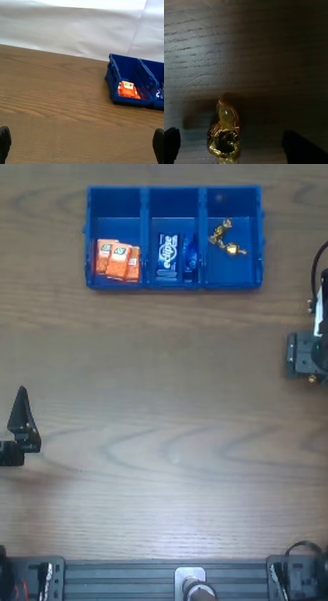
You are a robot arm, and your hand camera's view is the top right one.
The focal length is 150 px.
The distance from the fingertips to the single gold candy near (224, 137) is 12 millimetres.
